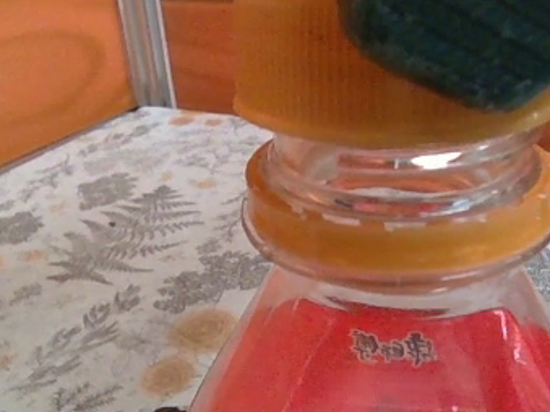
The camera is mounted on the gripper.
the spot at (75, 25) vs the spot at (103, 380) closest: spot at (103, 380)
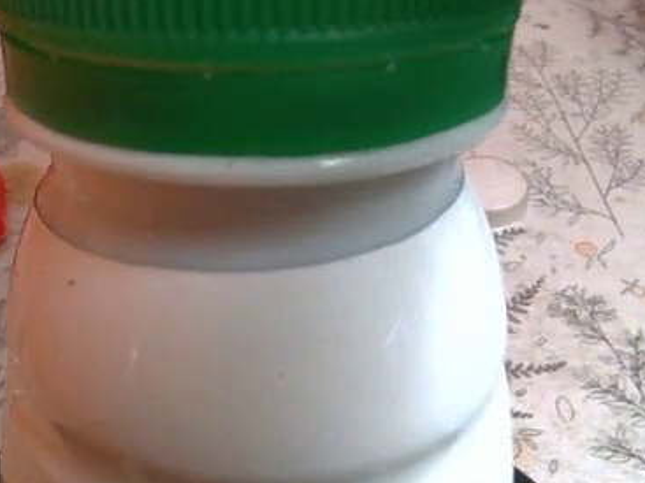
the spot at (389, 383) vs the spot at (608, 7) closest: spot at (389, 383)
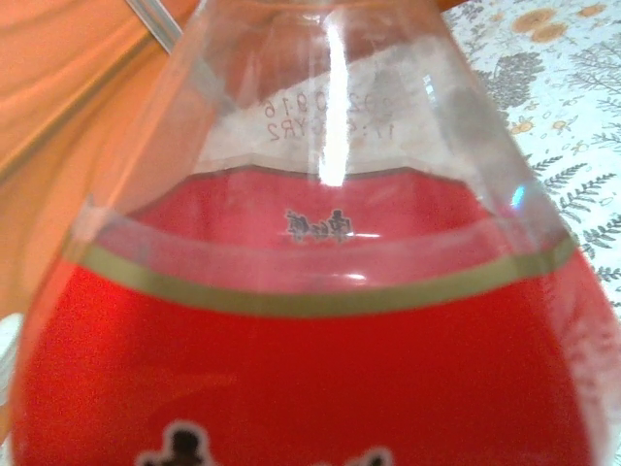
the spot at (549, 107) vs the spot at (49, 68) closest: spot at (549, 107)
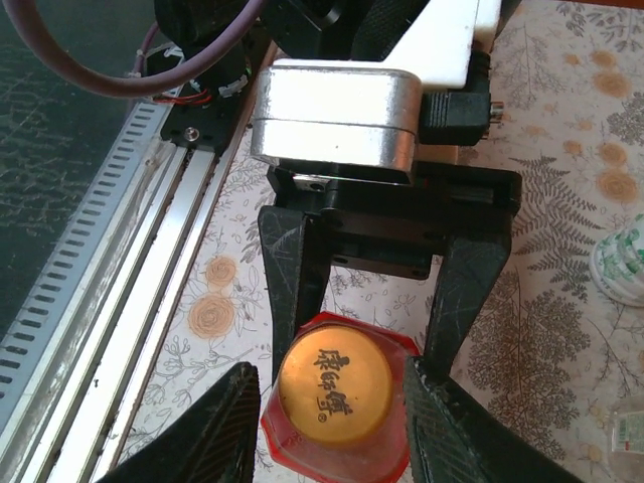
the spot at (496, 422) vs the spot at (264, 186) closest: spot at (496, 422)
